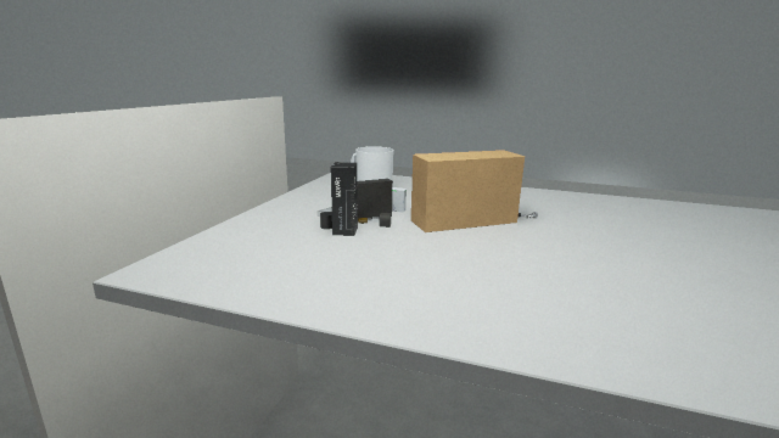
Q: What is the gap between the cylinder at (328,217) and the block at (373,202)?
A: 54 millimetres.
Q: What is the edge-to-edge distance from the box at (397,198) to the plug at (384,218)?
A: 87 millimetres.
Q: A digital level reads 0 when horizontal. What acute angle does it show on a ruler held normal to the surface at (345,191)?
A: 0 degrees.
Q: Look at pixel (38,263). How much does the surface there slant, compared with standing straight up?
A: 0 degrees.
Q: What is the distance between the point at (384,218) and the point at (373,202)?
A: 65 millimetres.
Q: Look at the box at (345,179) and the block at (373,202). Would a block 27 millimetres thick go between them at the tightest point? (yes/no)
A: Yes.
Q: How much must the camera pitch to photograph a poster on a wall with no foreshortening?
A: 19 degrees.
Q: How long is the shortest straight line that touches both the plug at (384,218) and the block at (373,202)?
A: 32 millimetres.
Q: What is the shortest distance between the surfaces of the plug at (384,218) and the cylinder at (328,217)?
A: 78 millimetres.
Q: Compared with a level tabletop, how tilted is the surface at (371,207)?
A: 90 degrees.
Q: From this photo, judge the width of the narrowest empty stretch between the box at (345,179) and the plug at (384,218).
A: 32 millimetres.
